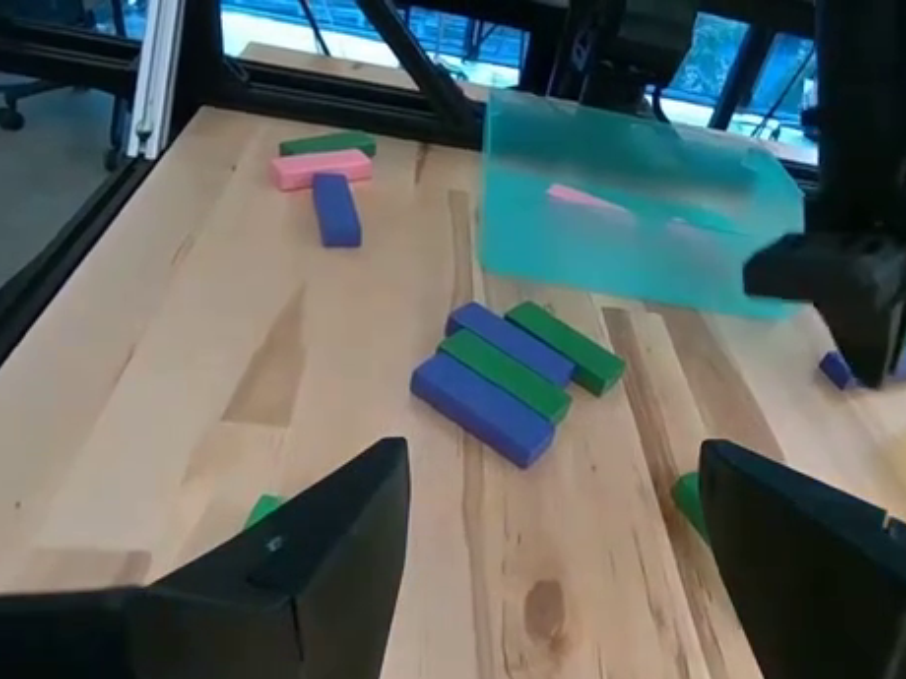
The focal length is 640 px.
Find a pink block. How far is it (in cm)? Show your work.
Location: (294, 168)
Opposite edges: (272, 175), (370, 164)
Size in the image = √((370 − 272)² + (175 − 164)²) = 99 px
Real size ≈ 7.4 cm
Distance from the camera = focal length × real size ÷ size in the image = 640 × 7.4 ÷ 99 = 47.8 cm
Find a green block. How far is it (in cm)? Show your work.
Location: (597, 365)
Opposite edges: (508, 312), (615, 381)
Size in the image = √((615 − 508)² + (381 − 312)²) = 127 px
Real size ≈ 7.7 cm
Distance from the camera = focal length × real size ÷ size in the image = 640 × 7.7 ÷ 127 = 38.8 cm
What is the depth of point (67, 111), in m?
2.186
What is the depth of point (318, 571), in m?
0.064
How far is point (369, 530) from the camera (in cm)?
8.0
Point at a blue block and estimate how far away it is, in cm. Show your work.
Location: (487, 412)
Opposite edges: (420, 367), (544, 450)
Size in the image = √((544 − 420)² + (450 − 367)²) = 149 px
Real size ≈ 7.7 cm
Distance from the camera = focal length × real size ÷ size in the image = 640 × 7.7 ÷ 149 = 33.1 cm
